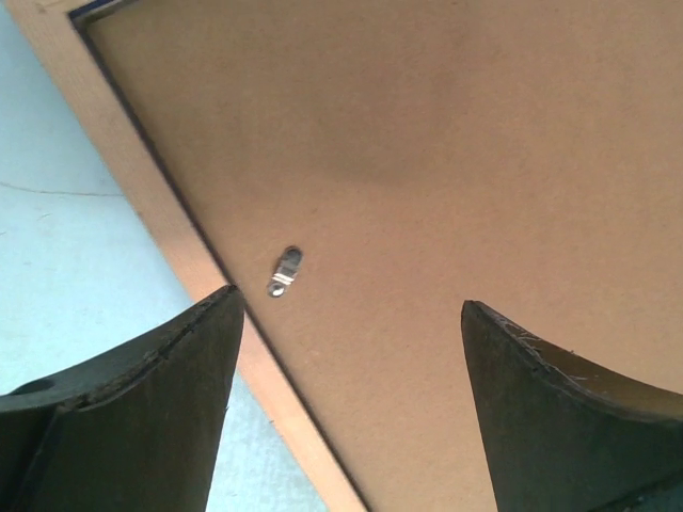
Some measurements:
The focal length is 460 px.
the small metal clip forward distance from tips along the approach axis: 4.5 cm
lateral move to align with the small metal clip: Left by 2.6 cm
